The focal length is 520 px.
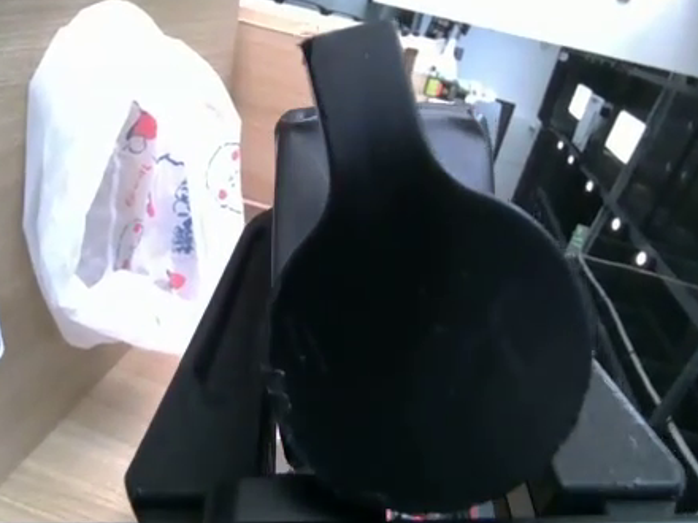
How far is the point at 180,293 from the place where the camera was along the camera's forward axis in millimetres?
583

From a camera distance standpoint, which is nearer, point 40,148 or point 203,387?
point 203,387

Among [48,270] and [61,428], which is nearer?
[48,270]

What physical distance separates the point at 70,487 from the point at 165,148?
0.355 m

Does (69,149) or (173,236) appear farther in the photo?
(173,236)

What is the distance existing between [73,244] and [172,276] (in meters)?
0.184

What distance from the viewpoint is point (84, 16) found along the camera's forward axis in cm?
38.4

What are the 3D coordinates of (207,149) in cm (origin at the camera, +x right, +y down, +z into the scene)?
(-13.5, -10.7, 48.7)

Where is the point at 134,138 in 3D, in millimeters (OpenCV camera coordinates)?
(-228, -131, 536)

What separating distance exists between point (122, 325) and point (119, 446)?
15.2 centimetres

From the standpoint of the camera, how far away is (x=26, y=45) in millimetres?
370

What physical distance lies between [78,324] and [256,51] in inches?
19.12

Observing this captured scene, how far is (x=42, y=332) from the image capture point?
19.38 inches

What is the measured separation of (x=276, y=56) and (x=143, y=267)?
384mm

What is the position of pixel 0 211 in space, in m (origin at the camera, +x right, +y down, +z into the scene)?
(-0.278, -0.040, 0.396)

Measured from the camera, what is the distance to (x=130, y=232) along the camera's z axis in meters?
0.582

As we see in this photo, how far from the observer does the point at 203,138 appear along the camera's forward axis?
481mm

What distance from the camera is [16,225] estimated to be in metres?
0.417

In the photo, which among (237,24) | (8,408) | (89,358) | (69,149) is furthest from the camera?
(237,24)

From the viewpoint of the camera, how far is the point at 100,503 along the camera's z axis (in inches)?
19.23

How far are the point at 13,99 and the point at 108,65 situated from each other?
8.1 cm

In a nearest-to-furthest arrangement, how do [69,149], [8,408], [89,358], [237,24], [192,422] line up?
[192,422] → [69,149] → [8,408] → [89,358] → [237,24]

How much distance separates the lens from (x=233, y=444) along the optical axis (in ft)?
0.239
